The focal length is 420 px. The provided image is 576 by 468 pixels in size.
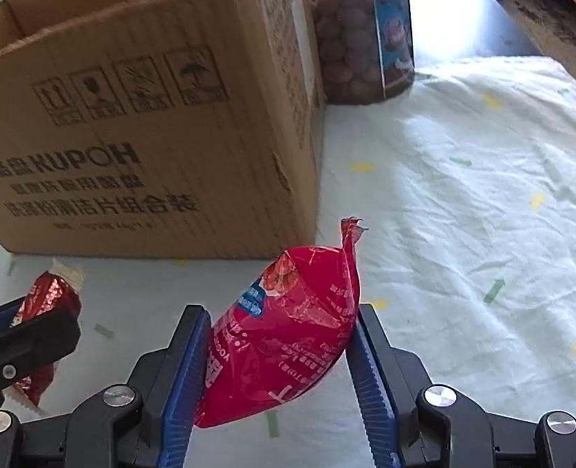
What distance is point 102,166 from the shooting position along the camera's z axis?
0.178 m

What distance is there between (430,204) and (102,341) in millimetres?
199

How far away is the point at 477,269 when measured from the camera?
0.198 m

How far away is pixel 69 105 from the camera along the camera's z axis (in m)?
0.149

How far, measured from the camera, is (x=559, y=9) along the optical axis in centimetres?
111.9

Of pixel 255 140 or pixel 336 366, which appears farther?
pixel 336 366

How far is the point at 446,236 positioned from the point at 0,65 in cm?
22.8

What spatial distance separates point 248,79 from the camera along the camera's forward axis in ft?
0.448

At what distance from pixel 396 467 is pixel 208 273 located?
7.04 inches

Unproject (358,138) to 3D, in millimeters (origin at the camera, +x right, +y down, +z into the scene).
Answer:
(47, -63, 276)

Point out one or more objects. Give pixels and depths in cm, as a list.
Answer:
- red pouch (279, 339): 10.2 cm

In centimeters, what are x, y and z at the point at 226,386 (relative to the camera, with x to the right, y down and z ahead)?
(-1.6, 3.9, 10.3)

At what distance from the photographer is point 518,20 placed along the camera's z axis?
1.118 meters

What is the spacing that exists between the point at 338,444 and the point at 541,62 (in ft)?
1.096

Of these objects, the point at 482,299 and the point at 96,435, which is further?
the point at 482,299

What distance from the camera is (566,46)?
0.983 metres

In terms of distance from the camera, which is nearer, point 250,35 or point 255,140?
point 250,35

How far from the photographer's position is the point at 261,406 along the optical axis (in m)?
0.105
